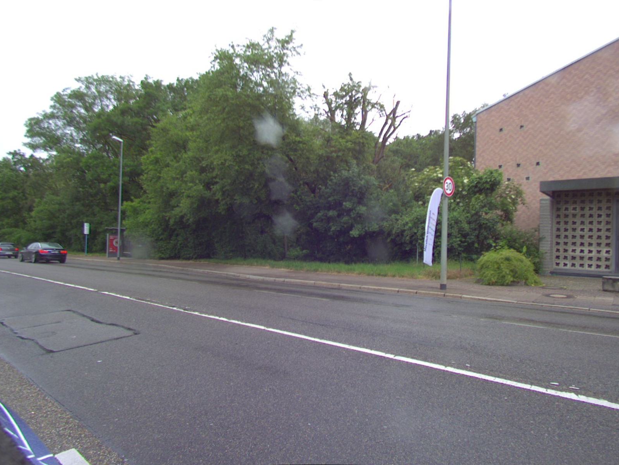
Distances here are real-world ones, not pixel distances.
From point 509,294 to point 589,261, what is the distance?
8244 millimetres

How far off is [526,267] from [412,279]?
3.97 metres

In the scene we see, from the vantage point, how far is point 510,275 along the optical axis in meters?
12.6

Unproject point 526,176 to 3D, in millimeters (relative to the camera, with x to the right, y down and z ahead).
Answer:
(12077, -3014, 21127)

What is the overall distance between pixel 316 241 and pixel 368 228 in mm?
4565

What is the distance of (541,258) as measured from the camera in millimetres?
16356

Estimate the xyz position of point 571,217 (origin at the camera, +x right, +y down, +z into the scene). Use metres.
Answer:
(11.58, -0.64, 16.73)

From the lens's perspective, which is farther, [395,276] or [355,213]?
[355,213]

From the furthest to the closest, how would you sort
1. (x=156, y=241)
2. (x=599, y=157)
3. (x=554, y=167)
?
(x=156, y=241) > (x=554, y=167) > (x=599, y=157)

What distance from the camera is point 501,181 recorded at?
16.9 metres

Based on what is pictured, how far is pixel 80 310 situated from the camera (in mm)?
8227

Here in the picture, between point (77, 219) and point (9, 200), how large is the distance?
19850 millimetres

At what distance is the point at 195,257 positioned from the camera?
30527 millimetres

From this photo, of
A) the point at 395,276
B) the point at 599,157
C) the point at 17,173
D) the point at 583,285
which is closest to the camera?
the point at 583,285

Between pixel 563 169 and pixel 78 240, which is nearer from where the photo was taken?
pixel 563 169

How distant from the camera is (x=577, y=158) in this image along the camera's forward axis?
771 inches

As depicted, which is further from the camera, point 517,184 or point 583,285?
point 517,184

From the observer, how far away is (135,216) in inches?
1638

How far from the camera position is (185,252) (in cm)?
3130

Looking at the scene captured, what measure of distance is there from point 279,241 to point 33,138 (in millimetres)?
31620

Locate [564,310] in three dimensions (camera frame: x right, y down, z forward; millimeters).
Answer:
(5901, 1744, 8785)

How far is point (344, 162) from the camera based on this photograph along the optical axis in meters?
21.5

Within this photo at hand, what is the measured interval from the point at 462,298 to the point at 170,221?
27.0 m
